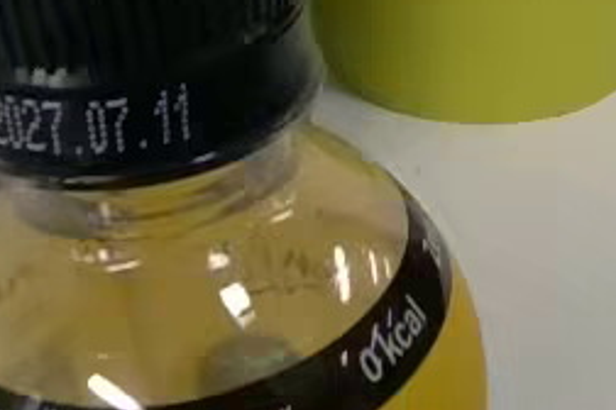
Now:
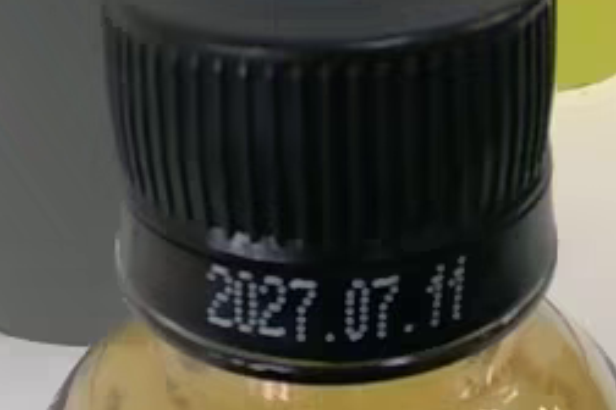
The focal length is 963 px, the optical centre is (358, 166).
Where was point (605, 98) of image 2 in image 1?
[574, 130]
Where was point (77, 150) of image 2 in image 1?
hidden
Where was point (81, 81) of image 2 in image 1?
hidden
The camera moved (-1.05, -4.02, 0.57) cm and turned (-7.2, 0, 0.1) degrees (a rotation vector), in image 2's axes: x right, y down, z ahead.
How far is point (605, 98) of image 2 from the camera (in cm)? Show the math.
Match in image 1: (574, 130)
Lens distortion: small
With the camera's turn undone = (574, 130) rotated by (7.2, 0, -0.1) degrees = (577, 7)
Disparity in y = 7 - 98 = -91 px
Pixels from centre = 7 - 166 = -159 px
Depth = (focal length * move down - pixels from centre * move ahead) / disparity = (963 * (-4.02) - (-159) * 0.57) / (-91) = (-3871.26 - (-90.63)) / (-91) = -3780.63 / (-91) = 41.5 cm
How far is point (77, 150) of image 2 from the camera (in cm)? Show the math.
Match in image 1: hidden, so can't triangulate
Depth ~ 26.5 cm
